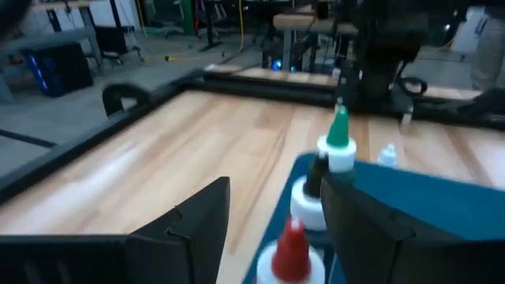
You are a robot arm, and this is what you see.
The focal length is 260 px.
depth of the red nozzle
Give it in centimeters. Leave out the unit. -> 9.1
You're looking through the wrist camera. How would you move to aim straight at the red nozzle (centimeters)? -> 0.3 right and 1.5 down
